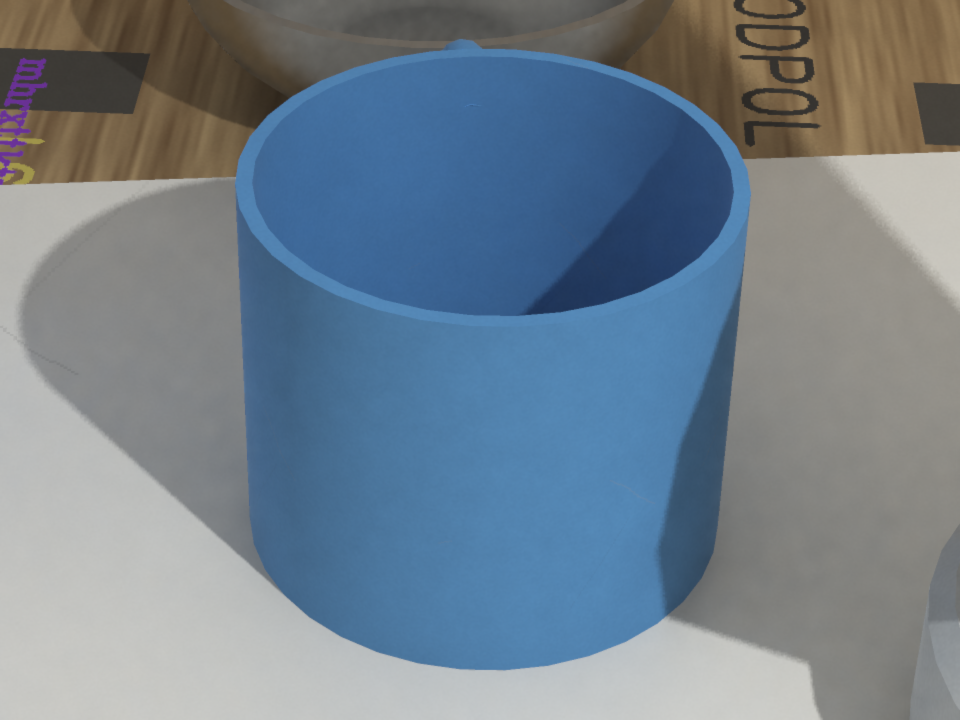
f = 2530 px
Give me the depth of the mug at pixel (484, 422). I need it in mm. ~424 millimetres
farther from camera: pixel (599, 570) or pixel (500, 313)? pixel (500, 313)
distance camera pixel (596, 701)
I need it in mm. ~452 millimetres
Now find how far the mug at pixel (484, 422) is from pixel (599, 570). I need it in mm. ~42 millimetres
